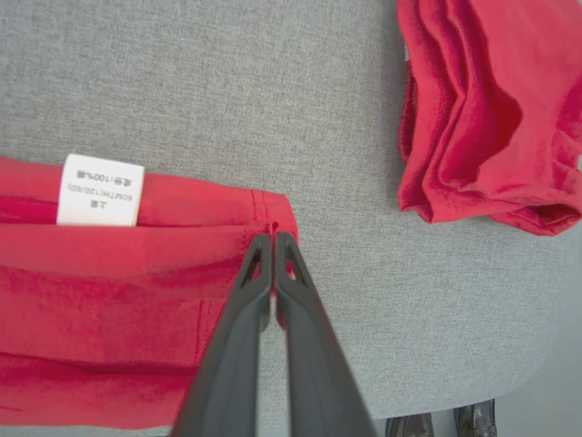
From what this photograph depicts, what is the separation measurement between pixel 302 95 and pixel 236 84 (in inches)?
1.50

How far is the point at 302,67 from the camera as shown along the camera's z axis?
6.55 inches

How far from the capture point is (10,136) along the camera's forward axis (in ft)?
0.388

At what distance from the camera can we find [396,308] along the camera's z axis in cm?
21.1

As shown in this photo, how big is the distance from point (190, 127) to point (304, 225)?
3.28 inches

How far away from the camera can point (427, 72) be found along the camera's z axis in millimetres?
156

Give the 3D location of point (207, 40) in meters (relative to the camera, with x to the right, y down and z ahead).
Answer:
(-0.042, -0.091, 0.146)

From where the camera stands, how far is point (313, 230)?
18.0 centimetres

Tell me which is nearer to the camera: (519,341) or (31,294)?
(31,294)

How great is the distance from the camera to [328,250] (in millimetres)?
185

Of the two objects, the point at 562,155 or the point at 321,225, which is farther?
the point at 562,155

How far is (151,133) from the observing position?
5.51 inches

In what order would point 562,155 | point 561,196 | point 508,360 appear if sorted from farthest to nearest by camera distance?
point 508,360 > point 562,155 > point 561,196

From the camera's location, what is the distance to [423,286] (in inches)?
8.55

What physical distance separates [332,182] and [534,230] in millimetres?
129

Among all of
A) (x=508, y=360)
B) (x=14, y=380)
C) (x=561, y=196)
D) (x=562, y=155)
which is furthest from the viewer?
(x=508, y=360)

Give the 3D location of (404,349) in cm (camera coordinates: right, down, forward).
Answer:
(8.0, 9.4, 22.2)

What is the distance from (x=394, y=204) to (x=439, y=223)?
1.61 inches

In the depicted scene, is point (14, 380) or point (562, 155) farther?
point (562, 155)

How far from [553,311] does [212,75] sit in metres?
0.340

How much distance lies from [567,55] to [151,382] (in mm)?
315

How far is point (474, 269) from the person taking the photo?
0.762 ft

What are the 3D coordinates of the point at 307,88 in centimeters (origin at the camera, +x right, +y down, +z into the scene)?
(0.9, -7.3, 16.9)
